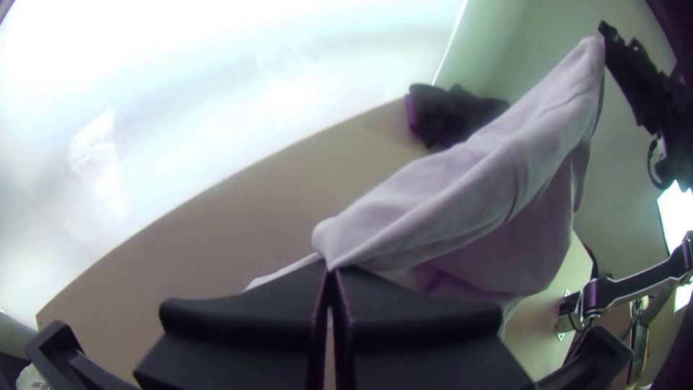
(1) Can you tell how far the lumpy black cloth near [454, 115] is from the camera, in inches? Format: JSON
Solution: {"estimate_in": 18.5}
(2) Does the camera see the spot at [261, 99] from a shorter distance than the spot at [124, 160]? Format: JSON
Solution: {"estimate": false}
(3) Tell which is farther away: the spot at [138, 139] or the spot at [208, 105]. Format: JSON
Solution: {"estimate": "spot at [208, 105]"}
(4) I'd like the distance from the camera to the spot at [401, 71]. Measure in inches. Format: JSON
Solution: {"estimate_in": 27.7}
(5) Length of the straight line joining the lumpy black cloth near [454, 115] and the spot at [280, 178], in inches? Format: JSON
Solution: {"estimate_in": 15.3}
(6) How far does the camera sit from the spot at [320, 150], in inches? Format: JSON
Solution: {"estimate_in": 18.3}
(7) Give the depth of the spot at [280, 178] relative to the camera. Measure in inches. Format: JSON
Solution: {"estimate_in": 16.6}
